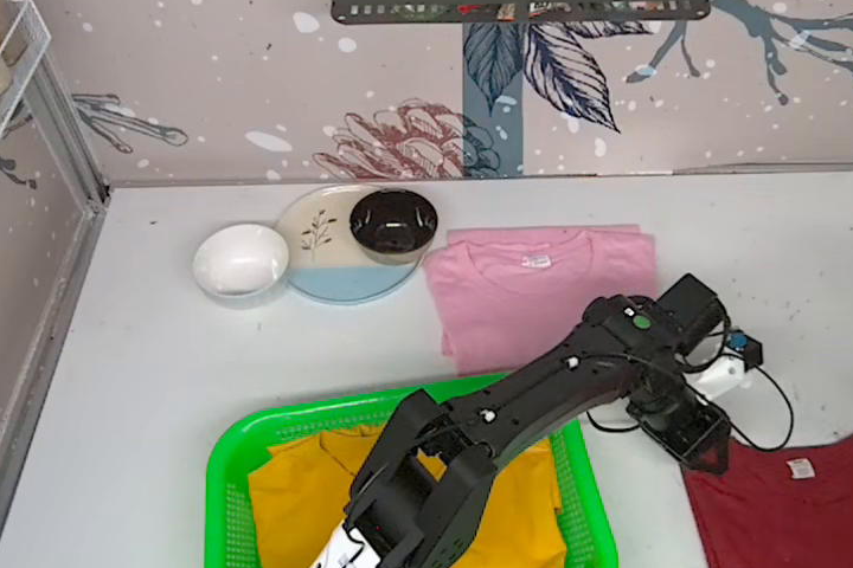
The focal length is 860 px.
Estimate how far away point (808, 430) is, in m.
0.99
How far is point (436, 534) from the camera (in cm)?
63.6
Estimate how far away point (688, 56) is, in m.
1.17
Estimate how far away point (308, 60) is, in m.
1.14
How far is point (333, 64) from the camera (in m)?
1.14
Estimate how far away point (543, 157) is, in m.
1.26
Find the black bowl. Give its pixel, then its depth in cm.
(393, 224), 114.4 cm
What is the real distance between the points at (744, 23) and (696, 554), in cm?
66.9
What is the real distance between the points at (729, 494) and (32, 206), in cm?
93.6
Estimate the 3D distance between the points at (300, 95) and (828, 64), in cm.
72.6
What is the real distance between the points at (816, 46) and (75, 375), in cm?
104.3
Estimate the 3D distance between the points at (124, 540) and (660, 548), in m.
0.56
